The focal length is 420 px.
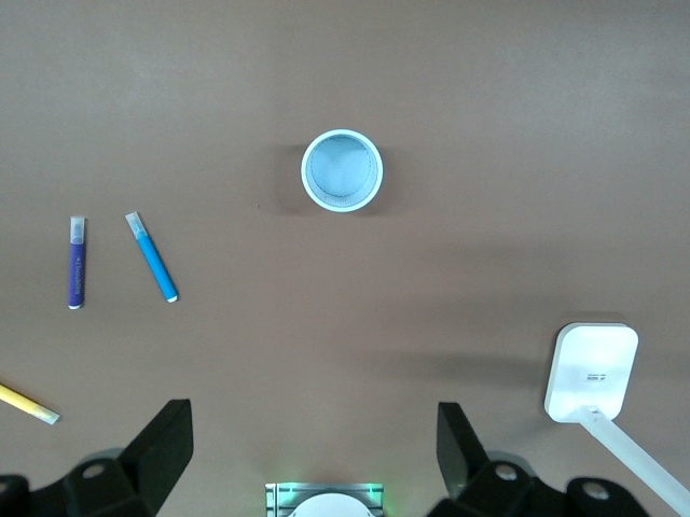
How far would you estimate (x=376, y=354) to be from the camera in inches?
24.68

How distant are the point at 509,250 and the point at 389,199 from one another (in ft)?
0.614

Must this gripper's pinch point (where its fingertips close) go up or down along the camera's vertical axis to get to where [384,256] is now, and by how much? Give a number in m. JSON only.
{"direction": "up", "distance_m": 0.064}

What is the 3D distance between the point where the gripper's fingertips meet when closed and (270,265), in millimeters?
435

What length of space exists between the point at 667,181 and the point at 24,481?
0.723m

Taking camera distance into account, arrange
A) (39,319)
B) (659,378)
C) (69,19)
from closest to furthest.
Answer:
(69,19), (39,319), (659,378)

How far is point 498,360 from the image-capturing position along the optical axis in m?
0.637

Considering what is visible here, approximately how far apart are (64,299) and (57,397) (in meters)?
0.163

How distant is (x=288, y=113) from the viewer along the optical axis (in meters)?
0.532

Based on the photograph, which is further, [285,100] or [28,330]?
[28,330]

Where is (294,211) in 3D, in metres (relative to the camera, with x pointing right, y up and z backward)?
(-0.071, 0.066, -0.566)

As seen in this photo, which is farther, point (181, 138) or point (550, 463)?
point (550, 463)

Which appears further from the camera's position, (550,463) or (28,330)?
(550,463)

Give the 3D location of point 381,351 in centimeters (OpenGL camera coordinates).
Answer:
(5.0, -13.7, -62.6)

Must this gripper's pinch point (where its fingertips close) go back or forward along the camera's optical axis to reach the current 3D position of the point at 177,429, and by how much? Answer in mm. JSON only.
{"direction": "back", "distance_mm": 27}

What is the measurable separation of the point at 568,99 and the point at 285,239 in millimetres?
417

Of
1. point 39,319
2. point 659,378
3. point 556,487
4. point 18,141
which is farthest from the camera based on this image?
point 556,487

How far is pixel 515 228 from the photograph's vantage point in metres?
0.583

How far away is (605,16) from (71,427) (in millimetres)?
946

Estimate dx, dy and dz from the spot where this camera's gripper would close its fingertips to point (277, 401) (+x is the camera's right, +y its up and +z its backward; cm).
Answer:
(-9.7, -15.8, -47.9)

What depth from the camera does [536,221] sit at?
58.1 cm

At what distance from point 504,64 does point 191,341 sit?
1.875ft

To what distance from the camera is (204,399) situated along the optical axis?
2.089 feet

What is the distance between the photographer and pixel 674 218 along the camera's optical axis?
0.587 metres

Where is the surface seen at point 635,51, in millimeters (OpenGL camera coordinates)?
(366, 266, -526)

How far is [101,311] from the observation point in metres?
0.594

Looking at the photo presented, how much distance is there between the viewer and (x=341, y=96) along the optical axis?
52.8 centimetres
